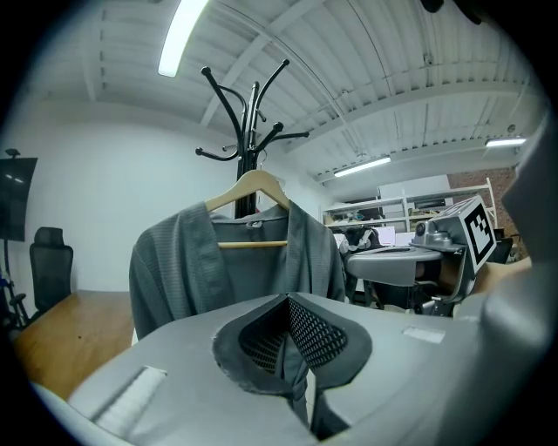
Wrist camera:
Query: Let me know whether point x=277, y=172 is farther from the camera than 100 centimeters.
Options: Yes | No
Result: Yes
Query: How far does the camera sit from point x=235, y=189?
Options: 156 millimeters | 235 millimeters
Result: 235 millimeters
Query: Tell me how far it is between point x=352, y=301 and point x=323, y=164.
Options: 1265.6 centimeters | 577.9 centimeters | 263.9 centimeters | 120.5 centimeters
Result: 263.9 centimeters
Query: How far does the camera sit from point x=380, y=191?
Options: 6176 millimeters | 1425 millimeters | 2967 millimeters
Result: 2967 millimeters
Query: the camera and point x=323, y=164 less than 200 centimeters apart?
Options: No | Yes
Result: No
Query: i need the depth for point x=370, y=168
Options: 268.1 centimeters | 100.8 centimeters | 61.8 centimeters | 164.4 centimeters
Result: 268.1 centimeters
